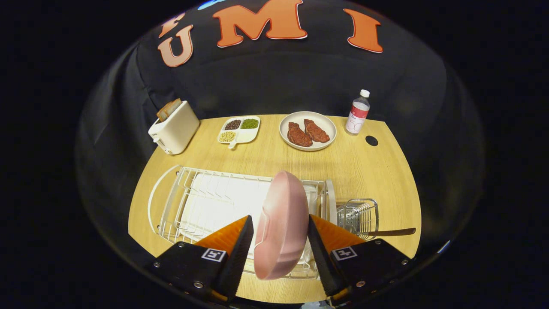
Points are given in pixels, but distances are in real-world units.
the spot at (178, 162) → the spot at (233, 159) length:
23.6 cm
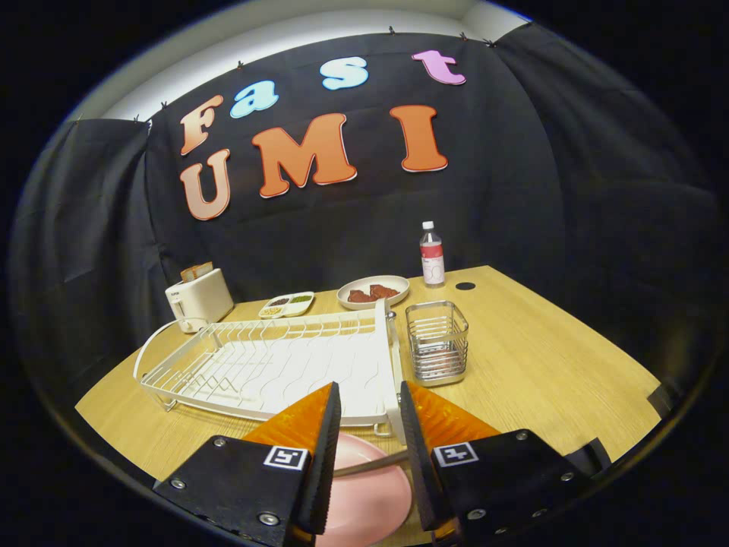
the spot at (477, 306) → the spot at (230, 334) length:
54.7 cm
